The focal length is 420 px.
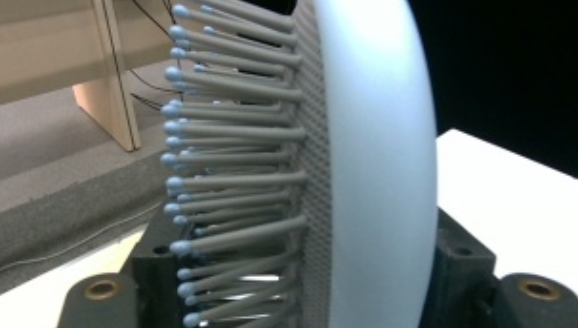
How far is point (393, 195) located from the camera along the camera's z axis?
6.4cm

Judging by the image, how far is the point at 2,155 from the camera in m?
1.616

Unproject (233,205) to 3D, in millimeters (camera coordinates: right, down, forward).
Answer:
(-12, 9, 87)

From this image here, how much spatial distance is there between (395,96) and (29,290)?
1.132 ft

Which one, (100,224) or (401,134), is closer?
(401,134)

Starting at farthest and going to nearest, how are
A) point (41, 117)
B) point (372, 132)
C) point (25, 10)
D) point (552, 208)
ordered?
point (41, 117)
point (25, 10)
point (552, 208)
point (372, 132)

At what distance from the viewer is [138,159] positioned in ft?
5.347

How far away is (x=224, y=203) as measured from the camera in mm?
87

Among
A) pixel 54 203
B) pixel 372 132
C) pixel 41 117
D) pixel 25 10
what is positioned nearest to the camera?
pixel 372 132

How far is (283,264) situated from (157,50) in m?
1.622

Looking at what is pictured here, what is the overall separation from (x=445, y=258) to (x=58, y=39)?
1509 millimetres

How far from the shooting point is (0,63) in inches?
47.86

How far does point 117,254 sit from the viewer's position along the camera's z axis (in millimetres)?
340

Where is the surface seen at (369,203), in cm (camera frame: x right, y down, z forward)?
(1.2, 0.6, 6.4)

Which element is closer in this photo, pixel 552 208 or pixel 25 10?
pixel 552 208

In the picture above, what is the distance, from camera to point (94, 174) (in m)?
1.534

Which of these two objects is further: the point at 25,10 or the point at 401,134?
the point at 25,10

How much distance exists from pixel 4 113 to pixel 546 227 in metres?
2.245

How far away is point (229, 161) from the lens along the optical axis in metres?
0.087

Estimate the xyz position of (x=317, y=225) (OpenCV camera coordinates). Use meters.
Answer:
(0.005, 0.011, 0.074)

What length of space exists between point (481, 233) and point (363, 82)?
33.1 cm

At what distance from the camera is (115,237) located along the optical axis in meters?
1.272

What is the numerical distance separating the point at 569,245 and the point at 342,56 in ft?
1.191
